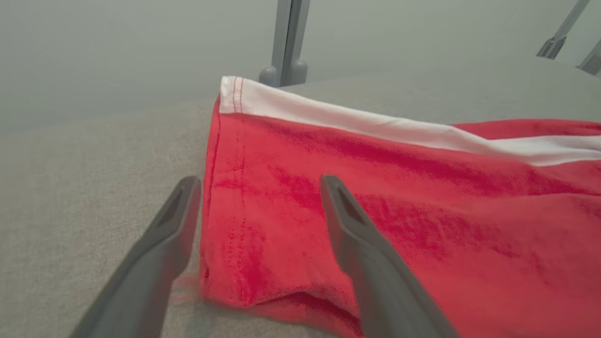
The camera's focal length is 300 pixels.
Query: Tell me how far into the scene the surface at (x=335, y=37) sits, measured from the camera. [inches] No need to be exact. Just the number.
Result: 25
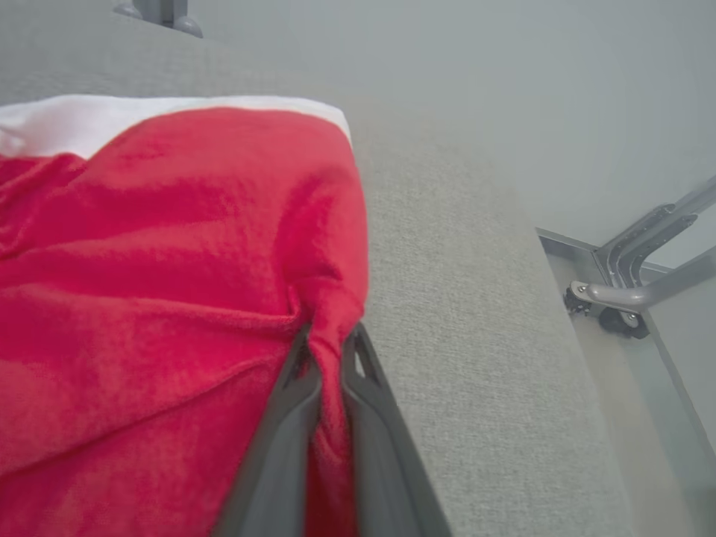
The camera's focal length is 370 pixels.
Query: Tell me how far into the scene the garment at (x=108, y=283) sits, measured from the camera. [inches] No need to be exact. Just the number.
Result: 4
